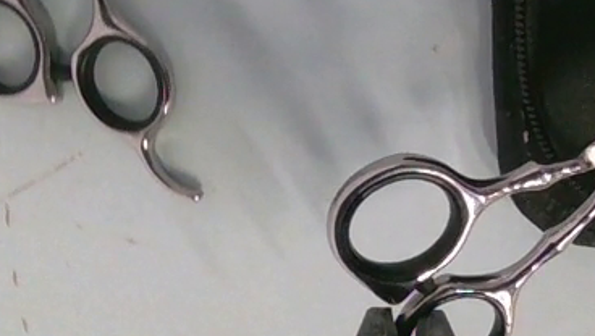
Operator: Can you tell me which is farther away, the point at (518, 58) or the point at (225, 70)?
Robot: The point at (225, 70).
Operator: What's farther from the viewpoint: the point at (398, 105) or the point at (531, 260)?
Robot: The point at (398, 105).
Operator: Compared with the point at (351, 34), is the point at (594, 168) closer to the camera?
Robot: Yes.
